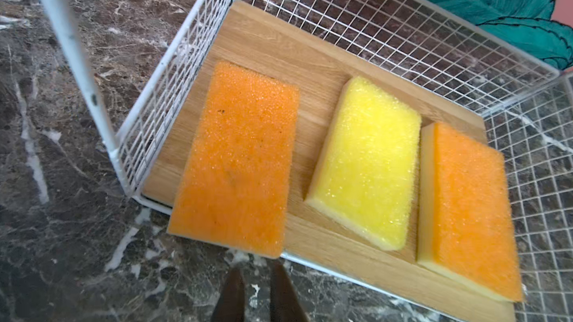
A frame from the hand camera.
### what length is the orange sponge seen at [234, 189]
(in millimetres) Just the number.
116

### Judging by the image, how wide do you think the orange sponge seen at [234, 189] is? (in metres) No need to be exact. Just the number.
0.07

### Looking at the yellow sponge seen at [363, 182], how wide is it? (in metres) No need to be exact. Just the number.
0.08

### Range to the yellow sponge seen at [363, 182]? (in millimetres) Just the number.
196

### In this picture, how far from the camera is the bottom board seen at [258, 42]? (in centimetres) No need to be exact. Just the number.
25

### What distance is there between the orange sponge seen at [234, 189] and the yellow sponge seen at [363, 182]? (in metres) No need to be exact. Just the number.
0.09

